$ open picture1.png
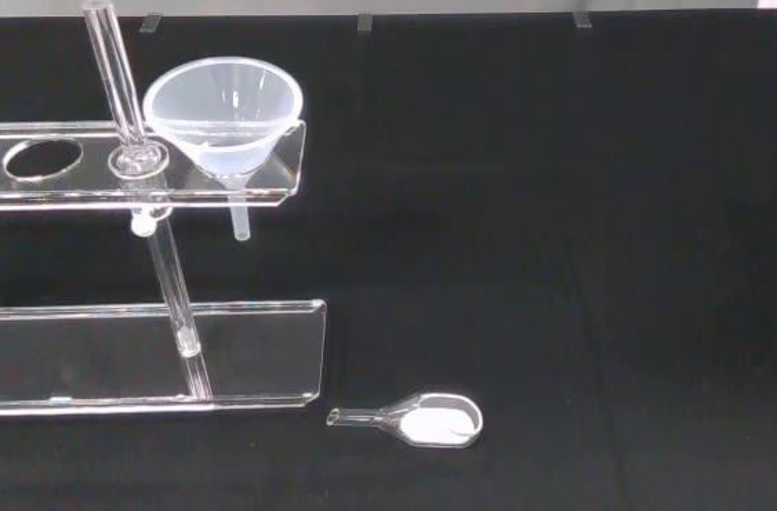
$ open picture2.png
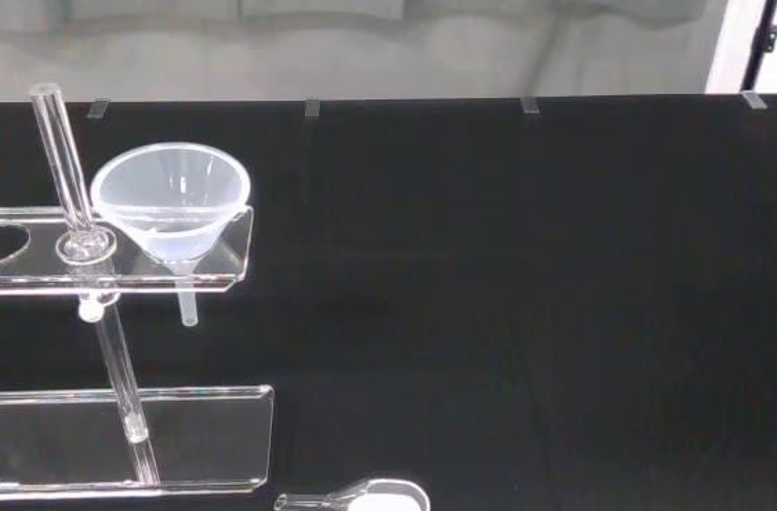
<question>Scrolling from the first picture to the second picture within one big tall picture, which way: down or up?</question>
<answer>up</answer>
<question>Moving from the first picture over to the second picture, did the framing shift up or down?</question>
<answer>up</answer>
